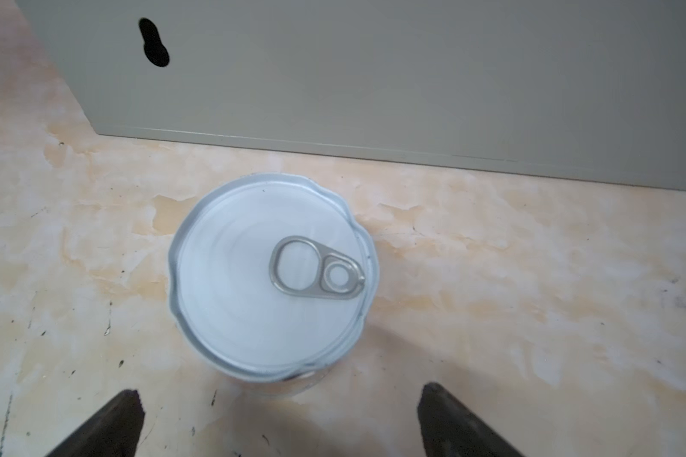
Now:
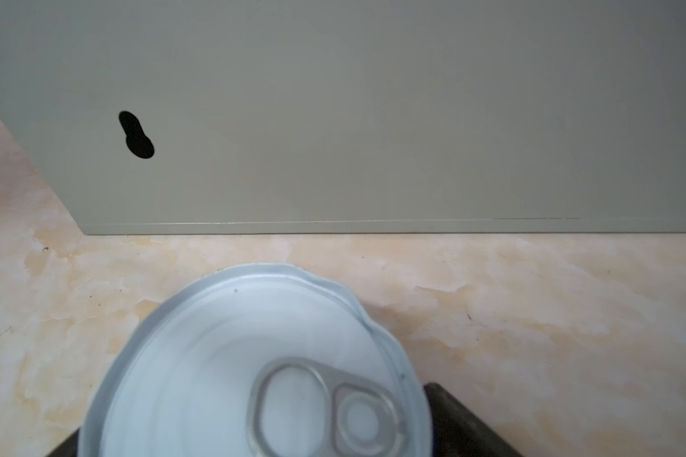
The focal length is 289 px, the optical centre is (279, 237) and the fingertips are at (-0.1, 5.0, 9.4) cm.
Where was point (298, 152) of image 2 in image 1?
[299, 77]
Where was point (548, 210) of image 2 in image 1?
[495, 152]
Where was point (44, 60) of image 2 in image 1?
out of view
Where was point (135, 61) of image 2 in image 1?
out of view
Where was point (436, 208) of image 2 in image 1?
[408, 140]
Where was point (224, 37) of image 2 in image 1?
out of view
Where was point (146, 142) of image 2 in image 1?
[163, 50]
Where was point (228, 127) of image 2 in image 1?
[240, 46]
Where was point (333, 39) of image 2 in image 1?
out of view
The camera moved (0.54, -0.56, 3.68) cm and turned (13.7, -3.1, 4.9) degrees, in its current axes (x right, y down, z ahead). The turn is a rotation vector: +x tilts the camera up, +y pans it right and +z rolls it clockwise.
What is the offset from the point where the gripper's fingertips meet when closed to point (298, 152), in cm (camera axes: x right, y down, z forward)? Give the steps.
Match in image 1: (299, 77)
Lens distortion: small
Without the rotation = (299, 77) rotated by (-13.7, 3.1, -4.9) degrees = (302, 156)
Parallax in x = 302 - 298 = 4 px, too small to triangulate
Depth ≈ 15.1 cm
Right of the camera ≈ 1.0 cm
Down from the camera ≈ -4.1 cm
From the fingertips = (right, down, depth) - fingertips = (1.0, -4.1, 15.1) - (-0.1, 5.0, 9.4) = (1.1, -9.1, 5.7) cm
Is that point where the fingertips would close? no
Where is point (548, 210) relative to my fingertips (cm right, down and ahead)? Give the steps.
Match in image 1: (495, 152)
Lens distortion: small
Without the rotation = (495, 152) rotated by (-13.7, 3.1, -4.9) degrees = (504, 203)
Parallax in x = 504 - 548 = -44 px
Pixels from centre = 504 - 279 = 225 px
Depth = (focal length * move right - pixels from centre * move ahead) / parallax = (289 * 0.54 - 225 * 3.68) / (-44) = (156.06 - 828) / (-44) = -671.94 / (-44) = 15.3 cm
Right of the camera = (x - centre x) * depth / focal length = (548 - 279) * 15.3 / 289 = 14.2 cm
Down from the camera = (y - centre y) * depth / focal length = (210 - 237) * 15.3 / 289 = -1.4 cm
From the fingertips = (right, down, depth) - fingertips = (14.2, -1.4, 15.3) - (-0.1, 5.0, 9.4) = (14.3, -6.4, 5.9) cm
Is that point where the fingertips would close? no
